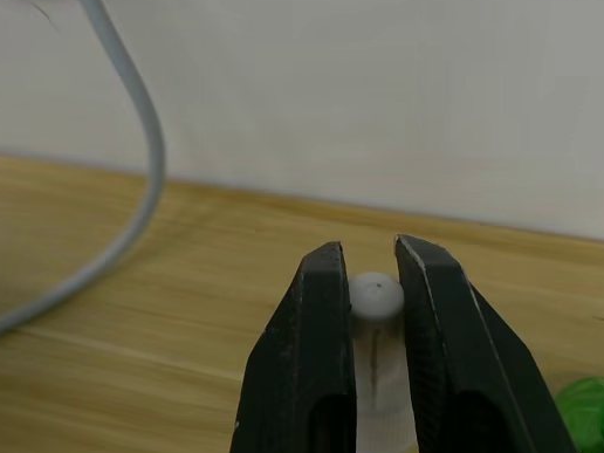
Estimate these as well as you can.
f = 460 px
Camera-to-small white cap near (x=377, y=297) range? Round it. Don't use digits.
Eight centimetres.
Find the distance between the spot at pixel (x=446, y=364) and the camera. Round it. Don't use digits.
Six centimetres.
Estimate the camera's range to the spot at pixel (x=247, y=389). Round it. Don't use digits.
Seven centimetres.
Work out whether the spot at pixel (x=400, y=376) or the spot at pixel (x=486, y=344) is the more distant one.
The spot at pixel (x=400, y=376).
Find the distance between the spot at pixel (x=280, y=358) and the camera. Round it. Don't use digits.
Seven centimetres.
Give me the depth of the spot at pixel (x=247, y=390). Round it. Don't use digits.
Seven centimetres.
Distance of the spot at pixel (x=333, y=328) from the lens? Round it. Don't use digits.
Seven centimetres.
